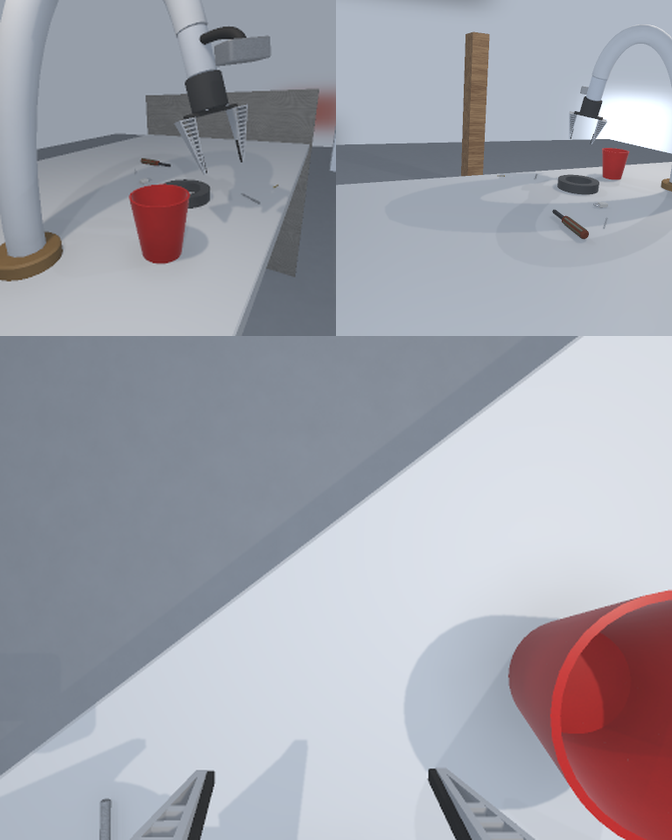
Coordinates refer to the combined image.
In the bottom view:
The left/right displacement of the cup relative to the tool tip is 0.151 m to the right.
The approach depth from the fingertips to the cup is about 0.066 m.
